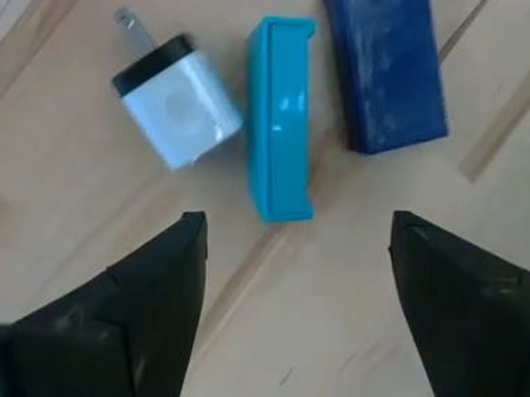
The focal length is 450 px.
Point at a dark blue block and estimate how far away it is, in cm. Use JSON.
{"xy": [375, 4], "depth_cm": 15.3}
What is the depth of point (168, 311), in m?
0.073
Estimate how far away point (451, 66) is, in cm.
17.7
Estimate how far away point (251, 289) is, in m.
0.175
